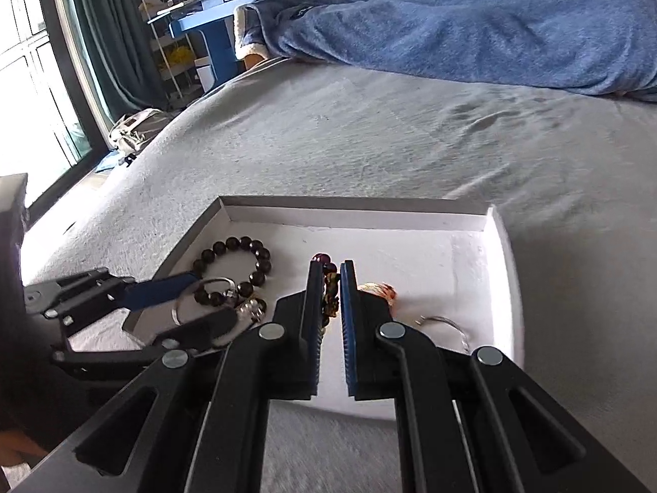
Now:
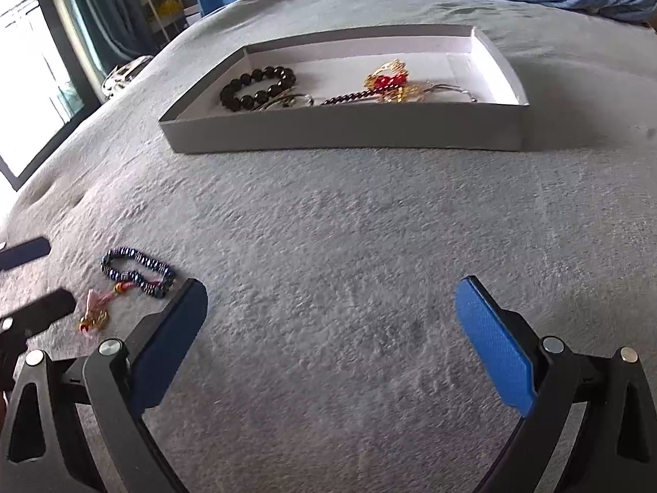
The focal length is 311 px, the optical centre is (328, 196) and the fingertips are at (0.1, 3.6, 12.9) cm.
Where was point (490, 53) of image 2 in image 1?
[503, 251]
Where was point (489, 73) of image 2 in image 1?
[498, 291]
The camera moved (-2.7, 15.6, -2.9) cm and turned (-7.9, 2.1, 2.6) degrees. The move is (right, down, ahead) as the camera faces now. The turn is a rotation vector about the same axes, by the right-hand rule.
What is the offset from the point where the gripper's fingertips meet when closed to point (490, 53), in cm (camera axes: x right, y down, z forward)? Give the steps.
In image 1: (503, 251)
Lens distortion: too large to triangulate
Estimated depth ≈ 24.5 cm
Right of the camera ≈ 15.5 cm
Down from the camera ≈ -13.7 cm
Offset = (right, down, depth) - fingertips = (15.5, -13.7, 24.5) - (0.1, 3.6, 12.9) = (15.4, -17.3, 11.6) cm
Between the fingers? no
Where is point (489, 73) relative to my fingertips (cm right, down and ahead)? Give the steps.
In image 1: (498, 291)
Lens distortion: too large to triangulate
Estimated depth ≈ 25.1 cm
Right of the camera ≈ 15.4 cm
Down from the camera ≈ -11.8 cm
Offset = (right, down, depth) - fingertips = (15.4, -11.8, 25.1) - (0.1, 3.6, 12.9) = (15.3, -15.4, 12.2) cm
Between the fingers? no
